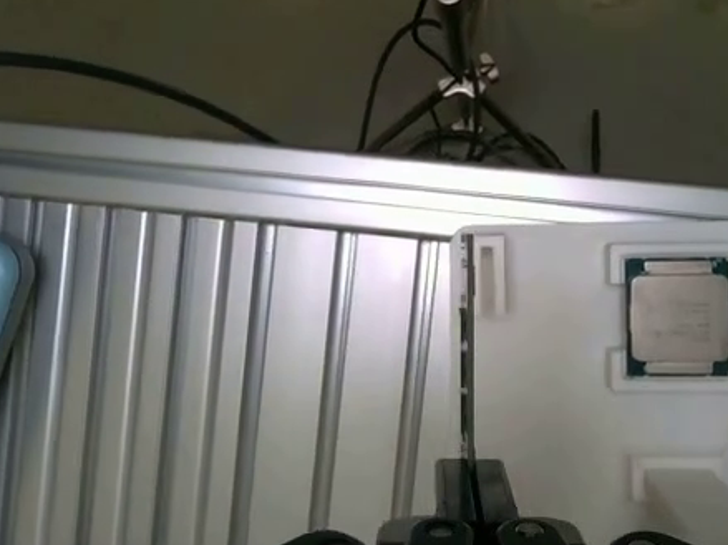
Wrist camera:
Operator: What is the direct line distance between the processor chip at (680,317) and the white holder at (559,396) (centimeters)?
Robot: about 6.5 cm
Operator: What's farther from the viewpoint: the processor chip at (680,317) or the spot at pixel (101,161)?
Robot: the spot at pixel (101,161)
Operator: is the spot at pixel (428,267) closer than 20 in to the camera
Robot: yep
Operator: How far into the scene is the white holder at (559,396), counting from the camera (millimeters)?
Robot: about 296 mm
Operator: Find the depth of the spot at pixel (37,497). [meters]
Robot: about 0.351 m
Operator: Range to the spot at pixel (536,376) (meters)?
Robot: about 0.298 m
